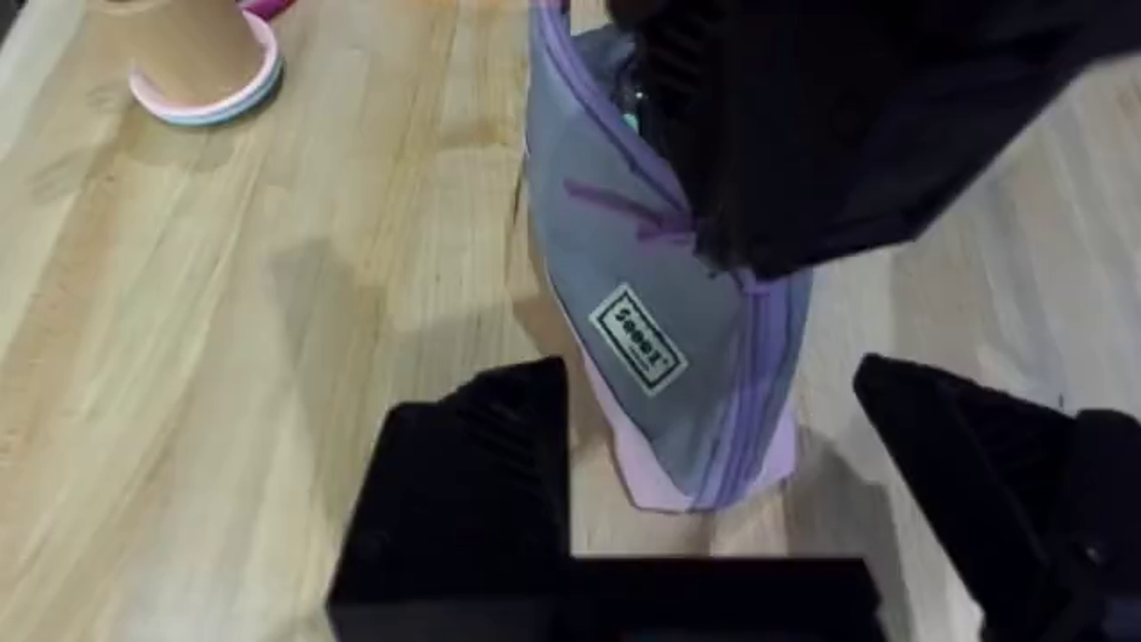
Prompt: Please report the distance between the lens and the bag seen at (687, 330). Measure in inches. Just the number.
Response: 8.8

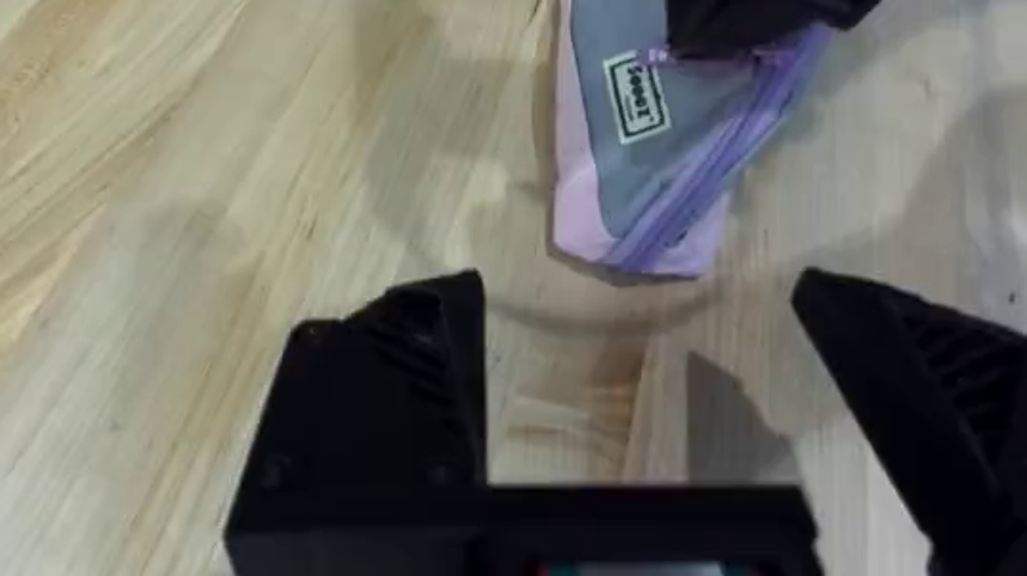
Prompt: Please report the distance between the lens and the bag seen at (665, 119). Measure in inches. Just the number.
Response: 10.4

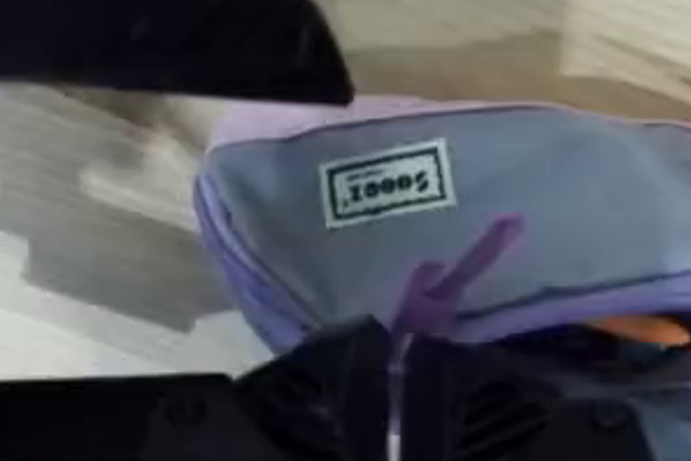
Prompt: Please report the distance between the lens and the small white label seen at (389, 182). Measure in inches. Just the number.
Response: 9.9

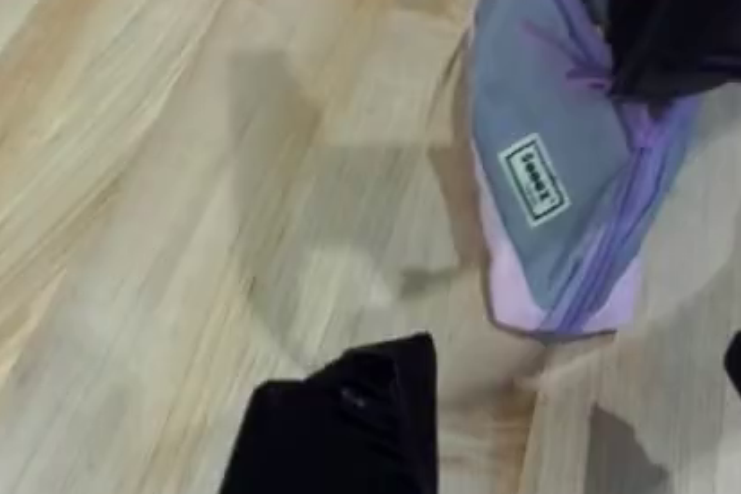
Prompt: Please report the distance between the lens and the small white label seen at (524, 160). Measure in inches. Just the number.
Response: 11.7

